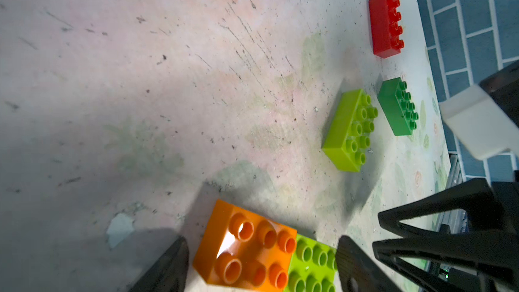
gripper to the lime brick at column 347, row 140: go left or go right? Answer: Right.
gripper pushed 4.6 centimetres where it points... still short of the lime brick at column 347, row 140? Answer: Yep.
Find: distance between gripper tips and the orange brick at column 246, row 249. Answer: 0.4 inches.
